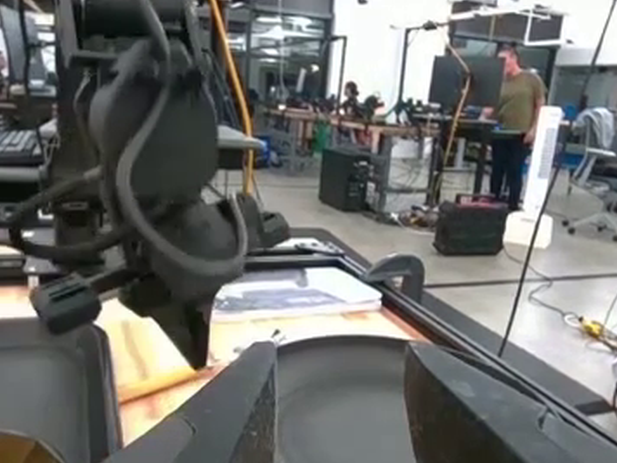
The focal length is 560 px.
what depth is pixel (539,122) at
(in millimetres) Looks like 4721 millimetres.
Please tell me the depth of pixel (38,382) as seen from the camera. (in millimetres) Somewhere near 467 millimetres.
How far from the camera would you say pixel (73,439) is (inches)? It's 15.7 inches away.
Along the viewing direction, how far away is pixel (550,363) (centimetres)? I'd estimate 257.7 centimetres.
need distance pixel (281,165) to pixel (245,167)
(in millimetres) Close to 4701 millimetres.
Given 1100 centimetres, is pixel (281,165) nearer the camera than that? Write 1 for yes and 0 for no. 1
